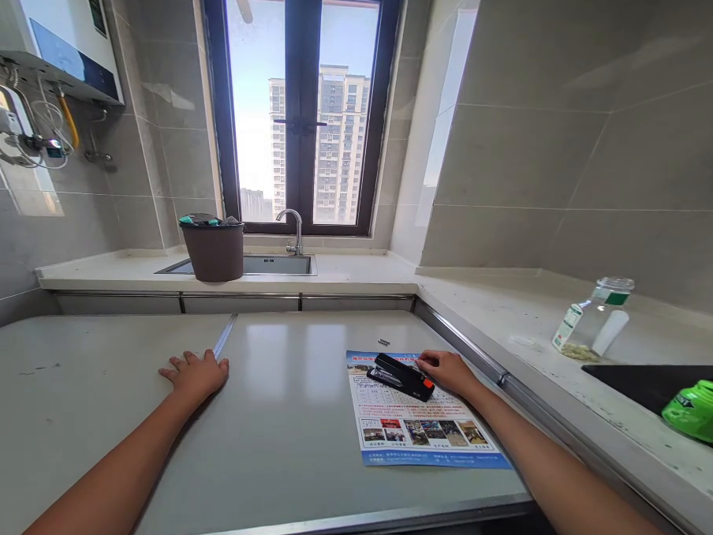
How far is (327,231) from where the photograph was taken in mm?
1456

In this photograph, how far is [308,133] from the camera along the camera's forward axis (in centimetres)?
114.8

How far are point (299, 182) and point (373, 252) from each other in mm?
638

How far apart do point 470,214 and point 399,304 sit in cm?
52.6

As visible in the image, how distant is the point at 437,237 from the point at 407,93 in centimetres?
85.0

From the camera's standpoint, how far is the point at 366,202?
1.403m

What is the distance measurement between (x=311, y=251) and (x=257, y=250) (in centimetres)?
29.0

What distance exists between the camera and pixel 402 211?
1355mm

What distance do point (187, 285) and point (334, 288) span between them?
52.9 cm

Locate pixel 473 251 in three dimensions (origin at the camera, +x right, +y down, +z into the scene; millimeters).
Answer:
(468, -89, 1080)

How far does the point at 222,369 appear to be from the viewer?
0.477 m

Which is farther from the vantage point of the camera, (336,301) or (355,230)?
(355,230)

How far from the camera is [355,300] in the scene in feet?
3.191

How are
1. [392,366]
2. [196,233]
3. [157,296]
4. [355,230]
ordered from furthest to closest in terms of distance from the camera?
[355,230], [157,296], [196,233], [392,366]

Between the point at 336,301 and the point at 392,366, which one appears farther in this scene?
the point at 336,301

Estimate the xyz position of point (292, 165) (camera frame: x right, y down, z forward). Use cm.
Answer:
(-33.5, -70.8, 124.3)

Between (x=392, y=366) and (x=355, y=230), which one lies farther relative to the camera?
(x=355, y=230)

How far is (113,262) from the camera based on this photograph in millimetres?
901

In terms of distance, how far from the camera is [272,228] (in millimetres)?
1321

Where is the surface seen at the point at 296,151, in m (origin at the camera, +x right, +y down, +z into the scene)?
(-0.306, -0.780, 1.201)

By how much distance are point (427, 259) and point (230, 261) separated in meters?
0.753

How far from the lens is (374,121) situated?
3.903ft

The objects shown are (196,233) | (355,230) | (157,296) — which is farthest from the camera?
(355,230)
